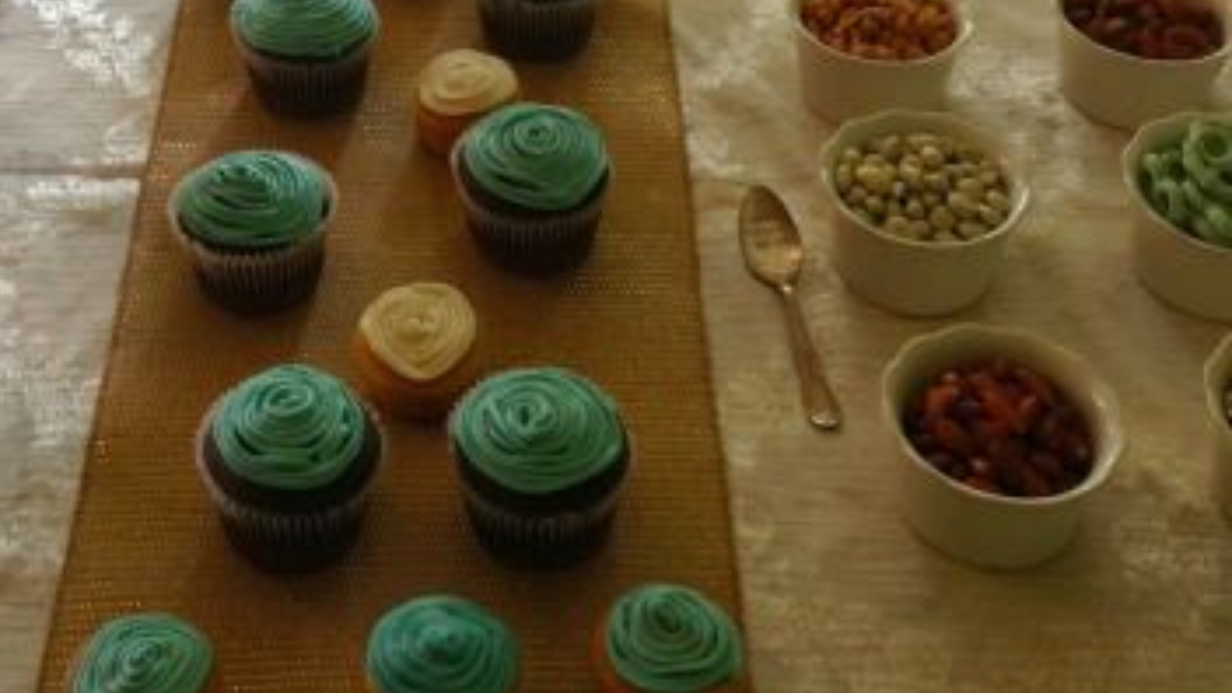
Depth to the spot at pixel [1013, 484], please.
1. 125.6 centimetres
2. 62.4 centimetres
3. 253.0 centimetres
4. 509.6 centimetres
1
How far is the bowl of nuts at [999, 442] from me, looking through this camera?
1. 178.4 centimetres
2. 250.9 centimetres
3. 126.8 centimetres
3
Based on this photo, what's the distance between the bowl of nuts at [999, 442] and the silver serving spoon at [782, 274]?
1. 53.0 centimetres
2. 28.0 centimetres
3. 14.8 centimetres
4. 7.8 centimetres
3
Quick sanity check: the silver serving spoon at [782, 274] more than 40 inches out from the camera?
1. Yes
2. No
1
